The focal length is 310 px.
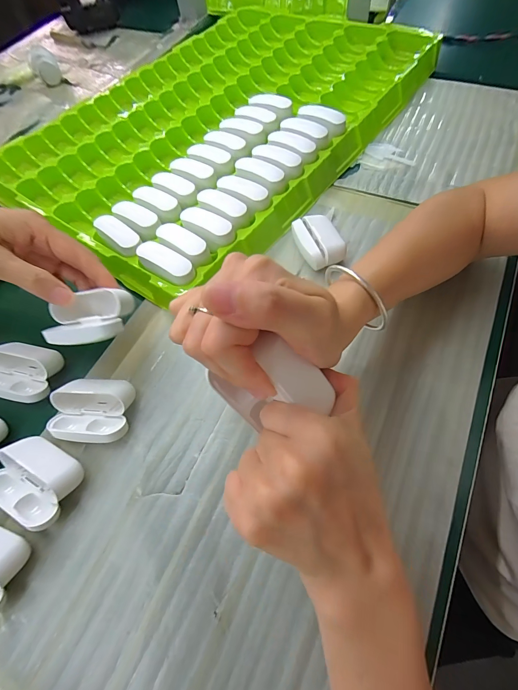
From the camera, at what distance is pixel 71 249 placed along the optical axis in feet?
0.88

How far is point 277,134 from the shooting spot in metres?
0.40

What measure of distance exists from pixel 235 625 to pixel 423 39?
0.77 meters

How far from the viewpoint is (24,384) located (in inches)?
11.74

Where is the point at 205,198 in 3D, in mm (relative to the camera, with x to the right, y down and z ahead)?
(-55, -154, 349)

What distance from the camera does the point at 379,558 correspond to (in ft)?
0.44

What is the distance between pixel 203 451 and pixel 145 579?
0.09 metres

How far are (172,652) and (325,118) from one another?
0.54 meters

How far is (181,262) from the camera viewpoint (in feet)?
0.99

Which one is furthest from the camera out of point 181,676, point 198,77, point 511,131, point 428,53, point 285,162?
point 198,77

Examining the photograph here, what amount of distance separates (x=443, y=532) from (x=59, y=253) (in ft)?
1.20

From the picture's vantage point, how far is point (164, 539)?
0.22m

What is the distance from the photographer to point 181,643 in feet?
0.60

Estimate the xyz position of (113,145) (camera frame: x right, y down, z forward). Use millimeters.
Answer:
(-207, -282, 484)

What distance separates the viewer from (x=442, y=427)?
9.39 inches

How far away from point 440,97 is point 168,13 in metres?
0.61

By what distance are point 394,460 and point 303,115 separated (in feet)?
1.37

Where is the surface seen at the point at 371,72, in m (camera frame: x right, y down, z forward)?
(0.175, -0.408, 0.492)

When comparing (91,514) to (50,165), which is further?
(50,165)

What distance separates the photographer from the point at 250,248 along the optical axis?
33.4 centimetres

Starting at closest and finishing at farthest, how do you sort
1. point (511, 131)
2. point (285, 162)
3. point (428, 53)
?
point (285, 162) → point (511, 131) → point (428, 53)

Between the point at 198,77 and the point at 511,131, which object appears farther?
the point at 198,77
